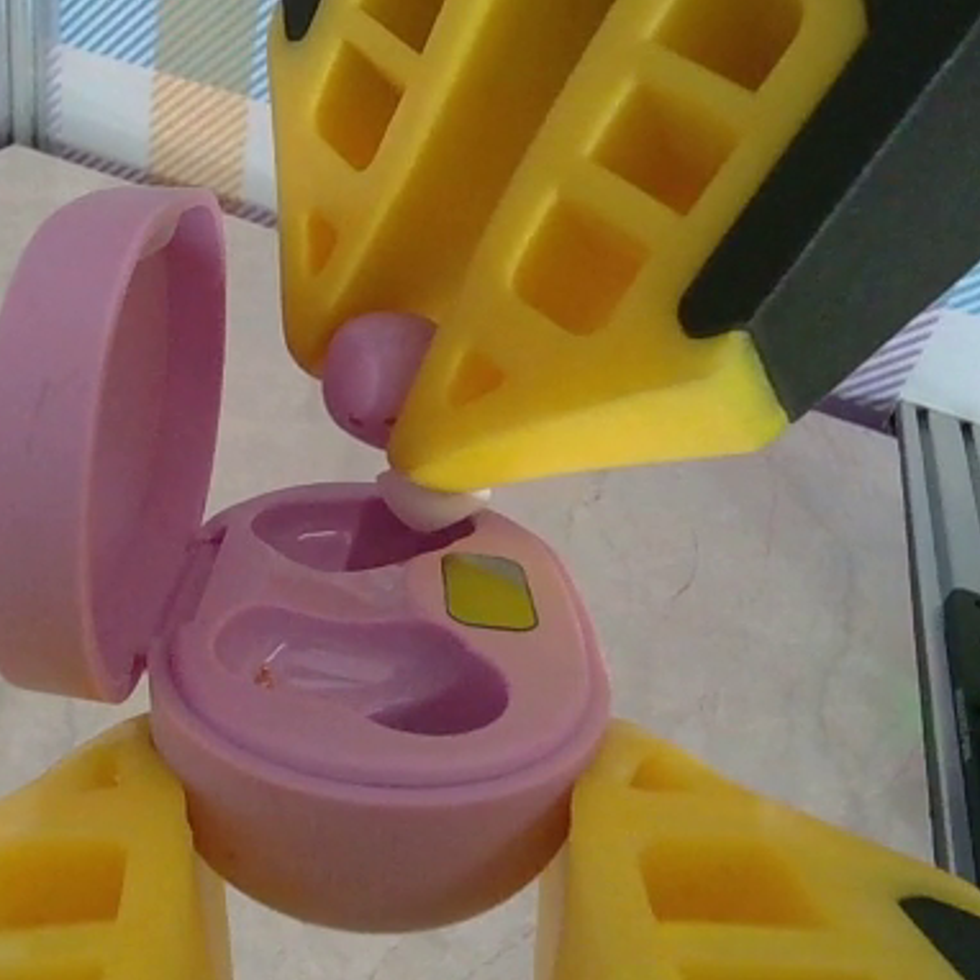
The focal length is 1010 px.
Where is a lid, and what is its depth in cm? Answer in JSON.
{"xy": [85, 583], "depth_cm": 6.6}
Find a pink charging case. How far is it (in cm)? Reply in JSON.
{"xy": [365, 750], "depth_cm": 7.1}
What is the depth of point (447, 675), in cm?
8.6
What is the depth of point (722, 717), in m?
0.44
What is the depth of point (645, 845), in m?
0.07
